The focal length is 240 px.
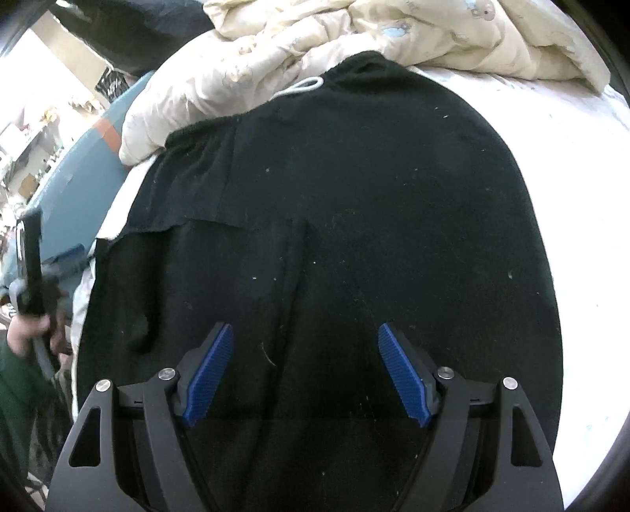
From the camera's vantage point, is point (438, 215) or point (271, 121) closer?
point (438, 215)

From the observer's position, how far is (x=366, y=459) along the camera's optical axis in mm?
95

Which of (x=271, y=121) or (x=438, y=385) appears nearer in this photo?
(x=438, y=385)

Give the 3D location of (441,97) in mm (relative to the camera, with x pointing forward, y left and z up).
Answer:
(157, -123, 149)

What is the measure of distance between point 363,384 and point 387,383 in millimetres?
13

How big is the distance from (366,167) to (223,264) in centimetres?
12.6

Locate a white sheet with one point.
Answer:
[582, 205]

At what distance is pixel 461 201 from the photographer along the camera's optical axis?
0.431 feet

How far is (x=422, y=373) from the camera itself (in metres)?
0.072

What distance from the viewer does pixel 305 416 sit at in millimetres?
118

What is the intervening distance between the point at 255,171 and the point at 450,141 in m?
0.166

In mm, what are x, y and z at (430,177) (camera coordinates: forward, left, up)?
(144, -85, 58)

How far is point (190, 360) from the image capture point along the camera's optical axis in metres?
0.081

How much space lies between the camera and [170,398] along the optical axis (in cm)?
6.1

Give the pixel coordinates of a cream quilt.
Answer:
(354, 36)

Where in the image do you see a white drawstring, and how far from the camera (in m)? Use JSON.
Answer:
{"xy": [306, 84], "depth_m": 0.242}

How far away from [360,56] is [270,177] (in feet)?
0.681

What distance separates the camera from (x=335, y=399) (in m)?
0.118

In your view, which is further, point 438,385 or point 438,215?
point 438,215

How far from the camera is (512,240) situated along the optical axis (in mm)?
109
